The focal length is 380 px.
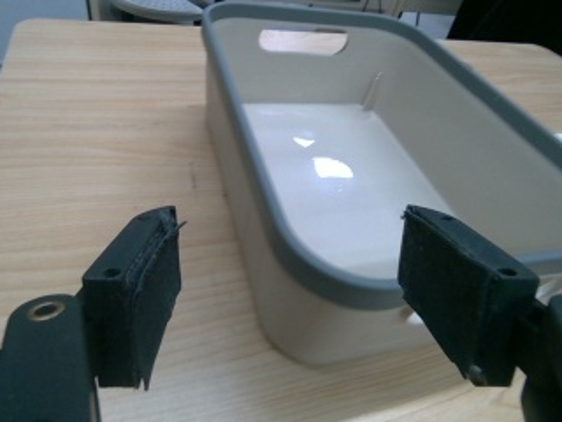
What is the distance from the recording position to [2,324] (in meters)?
0.177

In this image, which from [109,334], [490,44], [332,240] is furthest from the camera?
[490,44]

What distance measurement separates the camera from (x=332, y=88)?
376 mm

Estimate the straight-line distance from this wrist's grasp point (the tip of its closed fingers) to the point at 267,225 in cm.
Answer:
4.0

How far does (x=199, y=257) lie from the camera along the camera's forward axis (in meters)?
0.233

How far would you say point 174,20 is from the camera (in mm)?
1681

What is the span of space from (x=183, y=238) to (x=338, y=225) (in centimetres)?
10.8

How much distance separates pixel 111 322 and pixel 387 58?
0.356m

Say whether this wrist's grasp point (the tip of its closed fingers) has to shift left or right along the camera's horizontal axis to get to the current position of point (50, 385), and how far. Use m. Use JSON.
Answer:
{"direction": "left", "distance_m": 0.032}

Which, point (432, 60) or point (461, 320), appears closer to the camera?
point (461, 320)

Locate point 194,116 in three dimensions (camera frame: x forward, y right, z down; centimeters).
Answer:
(33.5, -7.8, -8.4)

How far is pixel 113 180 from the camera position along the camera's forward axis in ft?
0.856

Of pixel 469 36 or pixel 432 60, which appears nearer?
pixel 432 60

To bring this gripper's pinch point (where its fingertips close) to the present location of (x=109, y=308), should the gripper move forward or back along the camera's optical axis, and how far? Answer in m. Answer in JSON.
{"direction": "back", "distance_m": 0.047}

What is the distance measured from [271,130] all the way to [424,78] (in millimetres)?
135

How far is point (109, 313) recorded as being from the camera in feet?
0.216

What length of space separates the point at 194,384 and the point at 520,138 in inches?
9.72

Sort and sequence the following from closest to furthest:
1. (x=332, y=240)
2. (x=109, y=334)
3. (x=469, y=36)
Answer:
(x=109, y=334) < (x=332, y=240) < (x=469, y=36)

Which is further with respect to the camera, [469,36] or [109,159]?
[469,36]

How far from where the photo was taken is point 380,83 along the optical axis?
1.224ft

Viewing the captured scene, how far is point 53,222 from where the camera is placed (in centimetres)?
22.5

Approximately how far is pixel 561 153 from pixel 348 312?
0.175m

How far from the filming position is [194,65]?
0.399 m

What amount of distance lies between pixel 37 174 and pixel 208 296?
150 mm

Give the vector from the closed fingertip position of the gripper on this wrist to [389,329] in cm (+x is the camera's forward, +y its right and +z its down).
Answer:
(7.1, 4.9, 4.9)

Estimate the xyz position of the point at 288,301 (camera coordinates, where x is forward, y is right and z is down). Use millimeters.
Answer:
(166, 3, 39)

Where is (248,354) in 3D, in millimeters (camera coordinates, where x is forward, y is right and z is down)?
(198, -17, 75)
